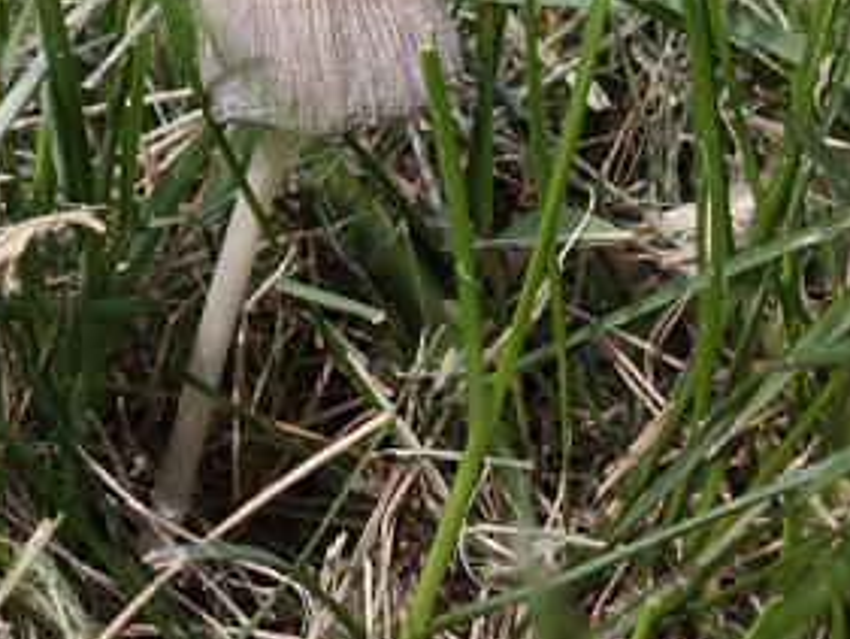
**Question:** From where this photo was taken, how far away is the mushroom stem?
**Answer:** Looks like 14.8 in.

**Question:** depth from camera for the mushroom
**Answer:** It's 13.8 in away.

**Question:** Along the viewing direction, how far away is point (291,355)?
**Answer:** Approximately 16.0 in.

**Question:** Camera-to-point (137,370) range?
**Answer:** It's roughly 15.8 in from the lens.

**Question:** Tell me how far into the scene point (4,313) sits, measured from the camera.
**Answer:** That's 14.5 in.

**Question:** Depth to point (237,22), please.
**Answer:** I'd say 13.9 in.

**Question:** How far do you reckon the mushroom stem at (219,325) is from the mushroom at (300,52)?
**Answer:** About 1.6 in.

